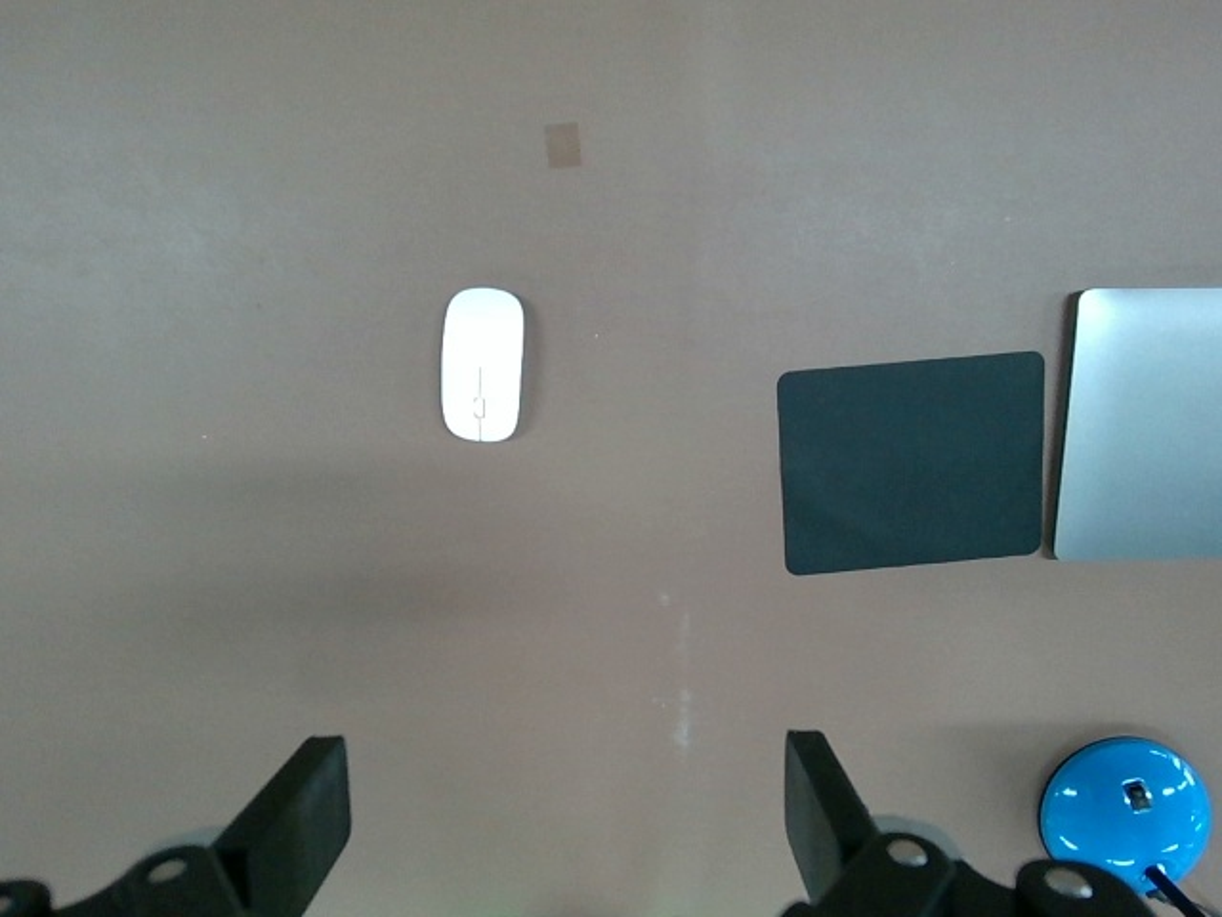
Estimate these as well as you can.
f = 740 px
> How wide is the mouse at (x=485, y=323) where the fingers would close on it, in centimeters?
6.0 centimeters
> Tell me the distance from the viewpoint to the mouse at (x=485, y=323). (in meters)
0.537 meters
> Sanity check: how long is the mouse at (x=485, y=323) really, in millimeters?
112 millimeters
